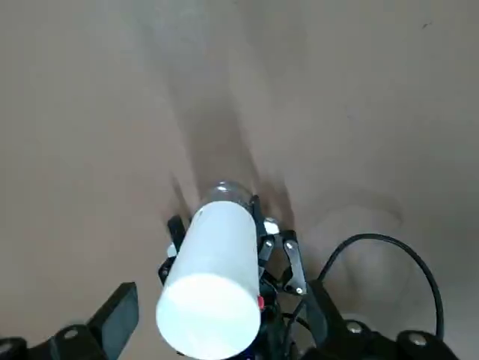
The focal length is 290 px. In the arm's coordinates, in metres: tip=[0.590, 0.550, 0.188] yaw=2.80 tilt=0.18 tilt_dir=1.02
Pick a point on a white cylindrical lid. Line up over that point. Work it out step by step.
White cylindrical lid: at (208, 315)
Spot straight below the gripper: (224, 280)
Error right in the picture ≈ -0.009 m
Error up in the picture ≈ -0.017 m
Picture right, in the arm's axes = (cos(yaw), sin(yaw)) = (cos(2.80), sin(2.80)) = (-0.942, 0.335)
Picture up, in the arm's axes = (-sin(yaw), cos(yaw)) = (-0.335, -0.942)
Move = error right · picture right + error up · picture up = -0.009 · (-0.942, 0.335) + (-0.017) · (-0.335, -0.942) = (0.014, 0.013) m
Goal = tip + move = (0.590, 0.550) + (0.014, 0.013) = (0.604, 0.563) m
Length of the move = √(0.014² + 0.013²) = 0.019 m
Lined up already (within 0.02 m)? 0.019 < 0.02, so yes
